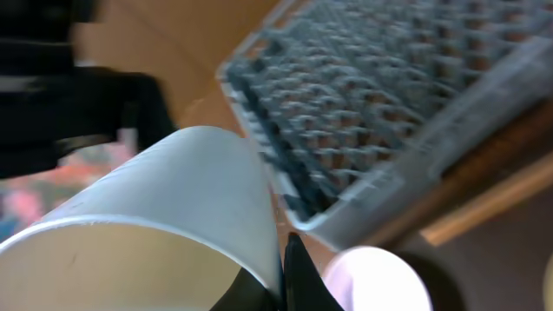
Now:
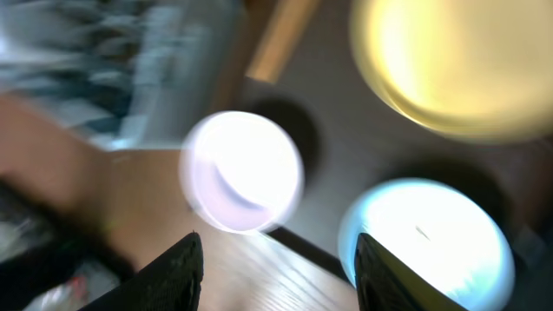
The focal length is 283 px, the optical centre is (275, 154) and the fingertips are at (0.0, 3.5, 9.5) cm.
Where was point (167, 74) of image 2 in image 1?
[359, 198]
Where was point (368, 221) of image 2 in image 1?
out of view
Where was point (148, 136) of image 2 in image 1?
[318, 230]
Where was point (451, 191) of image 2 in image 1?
out of view
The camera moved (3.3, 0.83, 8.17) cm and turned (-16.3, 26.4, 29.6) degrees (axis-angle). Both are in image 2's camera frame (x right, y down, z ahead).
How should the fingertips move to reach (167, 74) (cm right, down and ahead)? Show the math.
In image 1: (359, 198)
Lens distortion: small
Without the rotation = (359, 198) rotated by (16.3, -26.4, -29.6) degrees = (220, 106)
Parallax in x = 220 − 167 = 53 px
Pixels from centre = 220 − 275 = -55 px
Depth = (focal length × move right − pixels from centre × move ahead) / parallax = (283 × 3.3 − (-55) × 8.17) / 53 = (933.9 − (-449.35)) / 53 = 1383.25 / 53 = 26.1 cm
Right of the camera = (x − centre x) × depth / focal length = (167 − 275) × 26.1 / 283 = -10.0 cm
Down from the camera = (y − centre y) × depth / focal length = (74 − 154) × 26.1 / 283 = -7.4 cm
Offset = (right, down, depth) − fingertips = (-10.0, -7.4, 26.1) − (0.0, 3.5, 9.5) = (-10.0, -10.9, 16.6) cm
Would the fingertips close on that exact spot? no
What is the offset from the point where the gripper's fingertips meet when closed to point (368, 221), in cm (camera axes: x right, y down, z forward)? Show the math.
In image 1: out of view, so can't triangulate
Estimated depth ≈ 27.8 cm
Right of the camera = (x − centre x) × depth / focal length = (368 − 275) × 27.8 / 283 = 9.1 cm
Down from the camera = (y − centre y) × depth / focal length = (221 − 154) × 27.8 / 283 = 6.6 cm
Offset = (right, down, depth) − fingertips = (9.1, 6.6, 27.8) − (0.0, 3.5, 9.5) = (9.1, 3.1, 18.3) cm
Would the fingertips close on that exact spot? no
